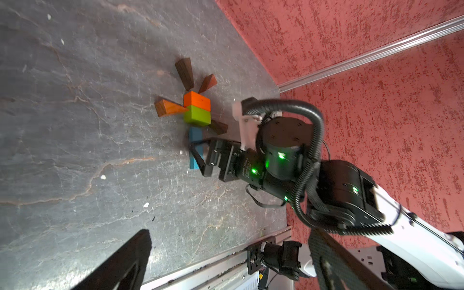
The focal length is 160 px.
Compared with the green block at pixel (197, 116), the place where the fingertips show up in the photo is lower.
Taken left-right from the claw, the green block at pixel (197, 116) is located 74 millimeters to the left.
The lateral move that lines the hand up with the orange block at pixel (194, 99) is 81 millimeters to the left.
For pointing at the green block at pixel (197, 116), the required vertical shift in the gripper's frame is down.
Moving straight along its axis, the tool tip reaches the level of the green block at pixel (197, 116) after 293 millimeters.
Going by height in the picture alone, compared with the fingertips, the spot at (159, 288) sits lower.
